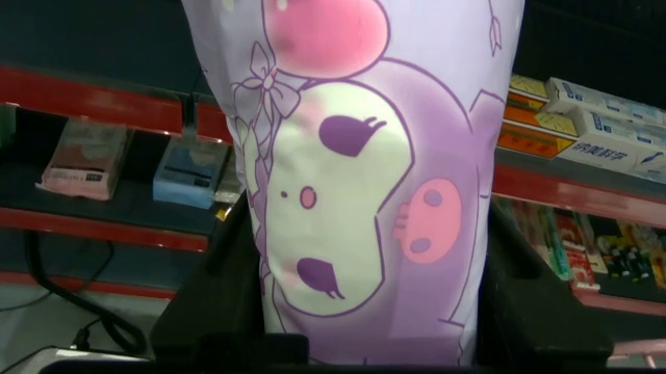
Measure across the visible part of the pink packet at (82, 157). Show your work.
Actual size ≈ 12.6 cm
Endpoints: (55, 149), (118, 168)
Size in pixels = √((118 - 55)² + (168 - 149)²) = 66 px
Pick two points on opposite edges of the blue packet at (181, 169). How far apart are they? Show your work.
Actual size ≈ 12.0 cm
Endpoints: (159, 165), (218, 178)
Size in pixels = √((218 - 159)² + (178 - 165)²) = 60 px
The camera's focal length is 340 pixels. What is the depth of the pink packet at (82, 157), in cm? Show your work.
Depth = focal length × actual size / size in pixels = 340 × 12.6 / 66 = 64.9 cm
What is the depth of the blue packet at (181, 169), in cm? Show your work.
Depth = focal length × actual size / size in pixels = 340 × 12.0 / 60 = 68.0 cm
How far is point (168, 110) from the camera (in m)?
0.337
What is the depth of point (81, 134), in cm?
70.5
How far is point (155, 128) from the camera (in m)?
0.348
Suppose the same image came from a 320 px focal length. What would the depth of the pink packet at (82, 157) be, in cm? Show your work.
Depth = focal length × actual size / size in pixels = 320 × 12.6 / 66 = 61.1 cm
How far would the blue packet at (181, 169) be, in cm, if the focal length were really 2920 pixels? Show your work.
Depth = focal length × actual size / size in pixels = 2920 × 12.0 / 60 = 584.0 cm
